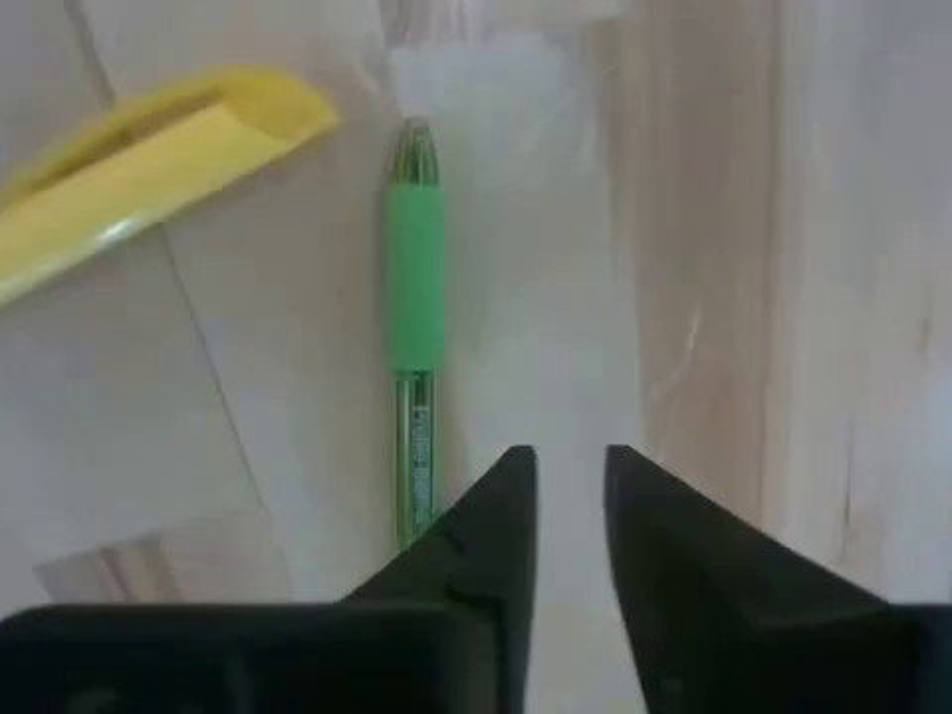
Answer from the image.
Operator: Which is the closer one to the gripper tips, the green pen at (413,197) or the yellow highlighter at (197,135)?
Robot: The green pen
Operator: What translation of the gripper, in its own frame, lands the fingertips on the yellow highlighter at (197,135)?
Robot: Left 60 mm / up 53 mm / forward 13 mm
